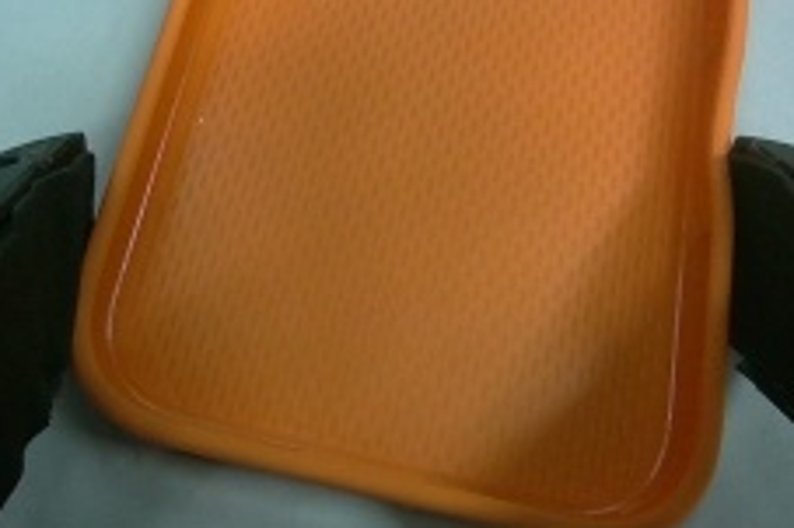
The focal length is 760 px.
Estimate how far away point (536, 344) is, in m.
0.09
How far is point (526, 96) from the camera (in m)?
0.10
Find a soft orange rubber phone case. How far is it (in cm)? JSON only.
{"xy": [407, 281], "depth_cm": 9.1}
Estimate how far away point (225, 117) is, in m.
0.10
